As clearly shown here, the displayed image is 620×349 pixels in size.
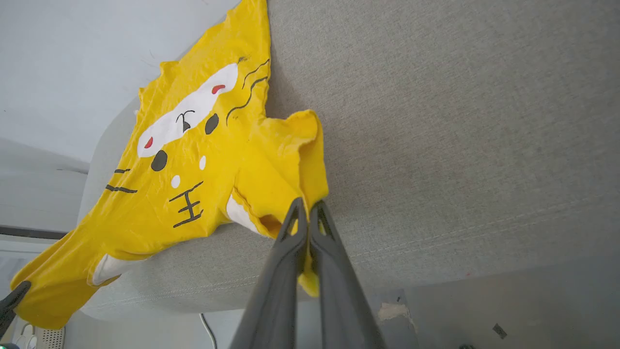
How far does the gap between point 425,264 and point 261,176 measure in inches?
5.40

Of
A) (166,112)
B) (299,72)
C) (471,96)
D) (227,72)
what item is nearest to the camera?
(471,96)

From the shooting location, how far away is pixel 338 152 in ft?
0.72

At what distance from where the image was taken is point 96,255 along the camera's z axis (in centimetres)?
29.6

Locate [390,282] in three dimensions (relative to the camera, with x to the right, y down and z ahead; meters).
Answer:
(0.065, 0.087, 0.190)

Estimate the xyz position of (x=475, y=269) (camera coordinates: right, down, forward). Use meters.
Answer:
(0.116, 0.067, 0.163)

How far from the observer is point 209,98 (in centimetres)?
32.2

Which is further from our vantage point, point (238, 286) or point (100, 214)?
point (100, 214)

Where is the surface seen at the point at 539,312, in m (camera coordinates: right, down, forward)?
(0.384, 0.232, 0.376)

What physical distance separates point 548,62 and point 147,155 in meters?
0.47

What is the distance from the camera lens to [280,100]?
265 millimetres

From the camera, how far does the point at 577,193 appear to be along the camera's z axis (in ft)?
0.46

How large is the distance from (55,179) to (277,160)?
1350 millimetres

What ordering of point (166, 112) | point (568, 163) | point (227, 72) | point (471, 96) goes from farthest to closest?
point (166, 112) → point (227, 72) → point (471, 96) → point (568, 163)

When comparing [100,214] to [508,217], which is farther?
[100,214]

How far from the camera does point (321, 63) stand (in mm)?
248

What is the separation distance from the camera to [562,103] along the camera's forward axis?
148mm

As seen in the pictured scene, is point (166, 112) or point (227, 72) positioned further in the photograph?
point (166, 112)

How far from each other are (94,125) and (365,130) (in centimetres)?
107.2

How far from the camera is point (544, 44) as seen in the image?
0.517 ft

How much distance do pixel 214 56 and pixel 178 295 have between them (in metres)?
0.35

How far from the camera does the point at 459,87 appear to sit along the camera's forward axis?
17.9cm

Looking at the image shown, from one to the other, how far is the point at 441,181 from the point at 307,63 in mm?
179
